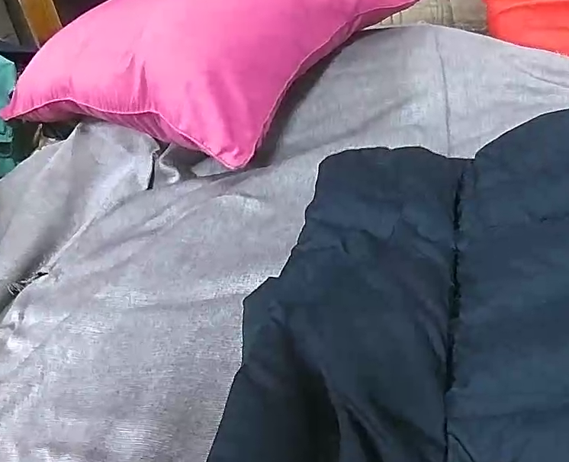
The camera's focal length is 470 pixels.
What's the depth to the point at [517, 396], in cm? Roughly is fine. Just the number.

11

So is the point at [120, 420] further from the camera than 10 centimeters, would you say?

Yes.

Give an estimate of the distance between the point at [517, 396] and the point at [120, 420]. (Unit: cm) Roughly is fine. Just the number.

20

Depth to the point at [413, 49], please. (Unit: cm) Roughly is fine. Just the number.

50

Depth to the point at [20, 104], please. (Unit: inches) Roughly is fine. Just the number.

20

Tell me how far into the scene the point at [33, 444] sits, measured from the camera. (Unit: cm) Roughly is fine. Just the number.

23

